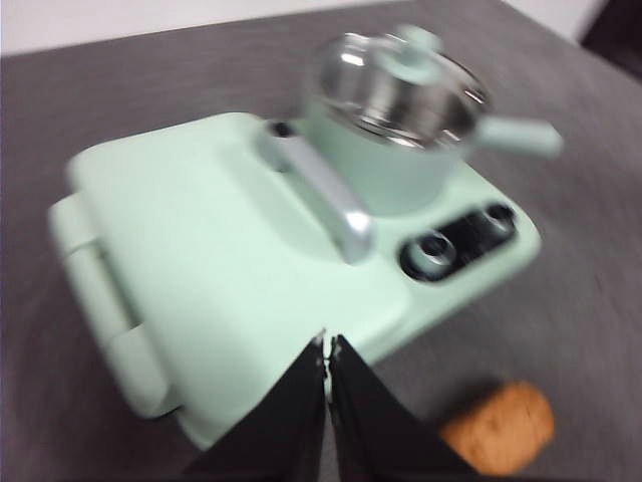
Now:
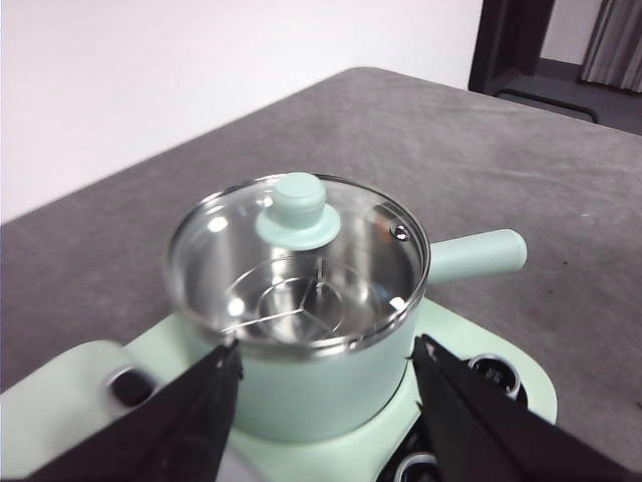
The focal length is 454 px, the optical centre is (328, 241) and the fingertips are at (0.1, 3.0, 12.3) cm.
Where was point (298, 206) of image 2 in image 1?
[415, 47]
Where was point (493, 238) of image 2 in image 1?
[535, 126]
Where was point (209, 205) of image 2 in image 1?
[346, 40]
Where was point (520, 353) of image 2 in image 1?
[521, 212]
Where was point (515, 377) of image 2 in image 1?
[512, 222]
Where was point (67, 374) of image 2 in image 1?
[224, 123]
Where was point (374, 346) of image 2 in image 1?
[429, 154]
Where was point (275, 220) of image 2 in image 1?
[391, 56]
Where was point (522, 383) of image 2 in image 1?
[516, 228]
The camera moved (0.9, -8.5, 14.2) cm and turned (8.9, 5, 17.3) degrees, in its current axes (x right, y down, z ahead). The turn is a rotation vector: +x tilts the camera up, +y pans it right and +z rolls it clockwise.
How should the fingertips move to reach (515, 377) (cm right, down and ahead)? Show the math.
In image 1: (512, 222)
Lens distortion: small
With the camera's turn undone = (512, 222) rotated by (-8.9, -5, -17.3) degrees = (464, 245)
Disparity in y = 245 - 377 = -132 px
Pixels from centre = 245 - 241 = 4 px
Depth = (focal length * move down - pixels from centre * move ahead) / disparity = (454 * (-8.5) - 4 * 14.2) / (-132) = (-3859 - 56.8) / (-132) = -3915.8 / (-132) = 29.7 cm
Right of the camera ~ 12.1 cm
Down from the camera ~ 8.8 cm
From the fingertips = (right, down, depth) - fingertips = (12.1, 8.8, 29.7) - (0.1, 3.0, 12.3) = (12.0, 5.8, 17.4) cm
Is that point where the fingertips would close? no
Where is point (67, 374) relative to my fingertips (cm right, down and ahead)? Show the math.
In image 1: (224, 123)
Lens distortion: small
With the camera's turn undone = (224, 123) rotated by (-8.9, -5, -17.3) degrees = (164, 235)
Disparity in y = 235 - 374 = -139 px
Pixels from centre = 235 - 241 = -6 px
Depth = (focal length * move down - pixels from centre * move ahead) / disparity = (454 * (-8.5) - (-6) * 14.2) / (-139) = (-3859 - (-85.2)) / (-139) = -3773.8 / (-139) = 27.1 cm
Right of the camera ~ -15.4 cm
Down from the camera ~ 7.9 cm
From the fingertips = (right, down, depth) - fingertips = (-15.4, 7.9, 27.1) - (0.1, 3.0, 12.3) = (-15.5, 4.9, 14.8) cm
Is that point where the fingertips would close? no
